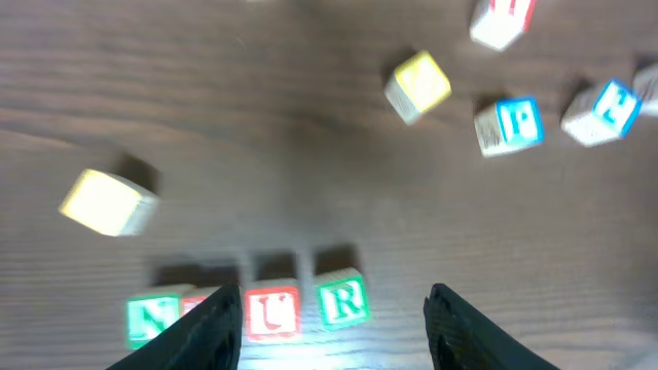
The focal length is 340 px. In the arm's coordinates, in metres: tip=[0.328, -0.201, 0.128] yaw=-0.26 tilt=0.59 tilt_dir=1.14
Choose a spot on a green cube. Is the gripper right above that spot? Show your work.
Green cube: pixel (339, 286)
Going straight down, the gripper lands at: (306, 259)
Offset right in the image ≈ 0.019 m
Offset up in the image ≈ -0.014 m
Image right, in the arm's axes = (cos(yaw), sin(yaw)) = (cos(-0.26), sin(-0.26)) = (0.966, -0.257)
Image up, in the arm's axes = (-sin(yaw), cos(yaw)) = (0.257, 0.966)
Move = offset right × image right + offset up × image up = 0.019 × (0.966, -0.257) + (-0.014) × (0.257, 0.966) = (0.015, -0.018) m
New position = tip + move = (0.328, -0.201) + (0.015, -0.018) = (0.343, -0.219) m
Length of the move = √(0.015² + (-0.018)²) = 0.023 m
Lined up (within 0.02 m)? 0.023 ≥ 0.02, so no
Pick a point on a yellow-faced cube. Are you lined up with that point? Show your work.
Yellow-faced cube: pixel (416, 88)
Going straight down, the gripper lands at: (306, 259)
Offset right in the image ≈ 0.069 m
Offset up in the image ≈ 0.115 m
Image right, in the arm's axes = (cos(yaw), sin(yaw)) = (cos(-0.26), sin(-0.26)) = (0.966, -0.257)
Image up, in the arm's axes = (-sin(yaw), cos(yaw)) = (0.257, 0.966)
Move = offset right × image right + offset up × image up = 0.069 × (0.966, -0.257) + 0.115 × (0.257, 0.966) = (0.096, 0.093) m
New position = tip + move = (0.328, -0.201) + (0.096, 0.093) = (0.424, -0.108) m
Length of the move = √(0.096² + 0.093²) = 0.134 m
Lined up (within 0.02 m)? 0.134 ≥ 0.02, so no
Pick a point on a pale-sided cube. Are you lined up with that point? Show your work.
Pale-sided cube: pixel (599, 117)
Going straight down, the gripper lands at: (306, 259)
Offset right in the image ≈ 0.201 m
Offset up in the image ≈ 0.100 m
Image right, in the arm's axes = (cos(yaw), sin(yaw)) = (cos(-0.26), sin(-0.26)) = (0.966, -0.257)
Image up, in the arm's axes = (-sin(yaw), cos(yaw)) = (0.257, 0.966)
Move = offset right × image right + offset up × image up = 0.201 × (0.966, -0.257) + 0.100 × (0.257, 0.966) = (0.220, 0.045) m
New position = tip + move = (0.328, -0.201) + (0.220, 0.045) = (0.548, -0.156) m
Length of the move = √(0.220² + 0.045²) = 0.225 m
Lined up (within 0.02 m)? 0.225 ≥ 0.02, so no
